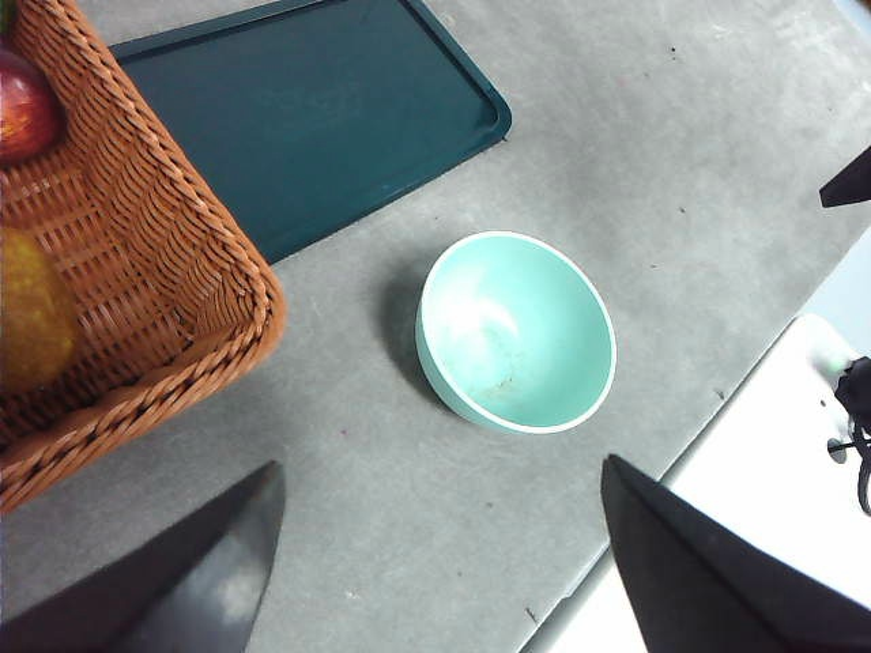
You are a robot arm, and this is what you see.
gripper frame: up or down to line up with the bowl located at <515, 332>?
Down

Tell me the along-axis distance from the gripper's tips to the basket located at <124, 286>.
196 millimeters

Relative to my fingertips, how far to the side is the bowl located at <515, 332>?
44 millimeters right

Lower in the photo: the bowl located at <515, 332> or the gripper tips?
The gripper tips

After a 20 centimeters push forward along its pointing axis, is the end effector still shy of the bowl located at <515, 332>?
Yes

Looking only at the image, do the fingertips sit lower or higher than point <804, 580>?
Higher

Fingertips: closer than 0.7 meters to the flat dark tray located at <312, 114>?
Yes

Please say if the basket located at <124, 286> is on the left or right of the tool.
Left

